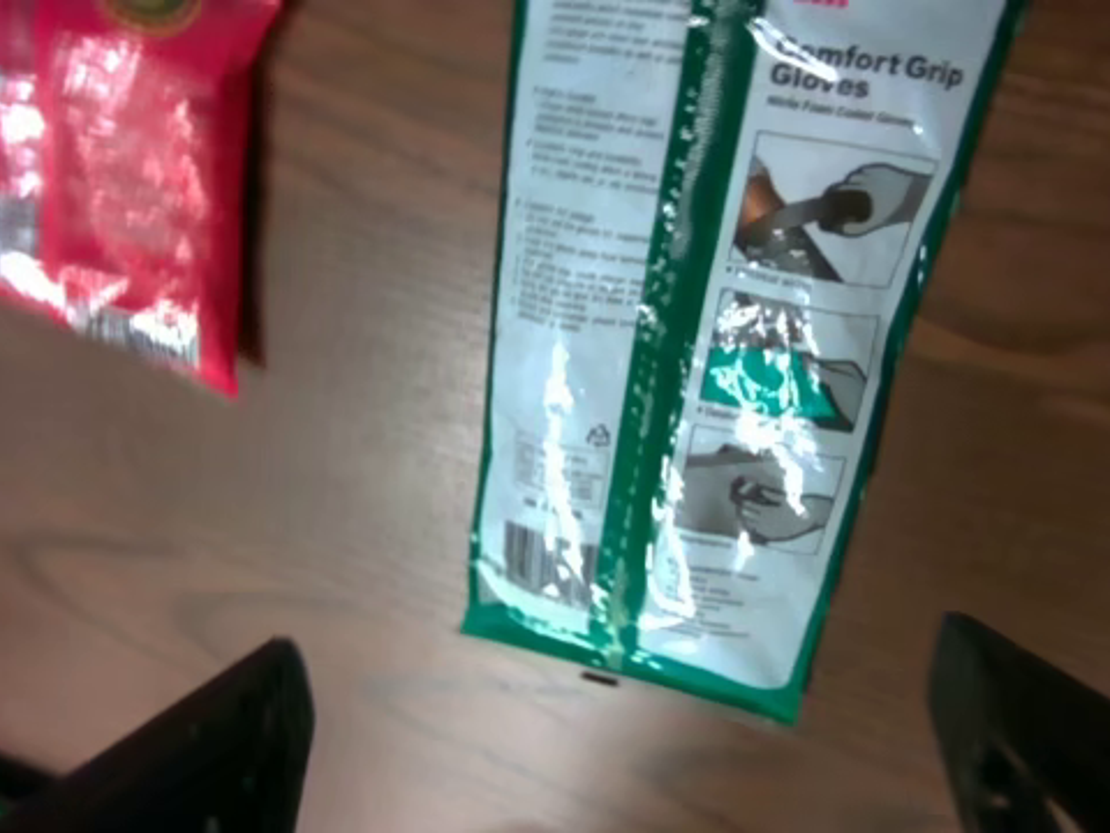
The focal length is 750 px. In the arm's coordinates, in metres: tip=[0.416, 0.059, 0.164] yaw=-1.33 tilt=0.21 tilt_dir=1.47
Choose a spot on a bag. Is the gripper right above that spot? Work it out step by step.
Bag: pixel (95, 84)
Spot straight below the gripper: (701, 351)
Gap right in the image ≈ -0.186 m
Gap up in the image ≈ 0.080 m
Image right, in the arm's axes = (cos(yaw), sin(yaw)) = (cos(-1.33), sin(-1.33)) = (0.238, -0.971)
Image up, in the arm's axes = (-sin(yaw), cos(yaw)) = (0.971, 0.238)
Move = gap right × image right + gap up × image up = -0.186 × (0.238, -0.971) + 0.080 × (0.971, 0.238) = (0.033, 0.200) m
Goal = tip + move = (0.416, 0.059) + (0.033, 0.200) = (0.449, 0.259) m
Distance to move = √(0.033² + 0.200²) = 0.203 m
Lined up (within 0.02 m)? 0.203 ≥ 0.02, so no
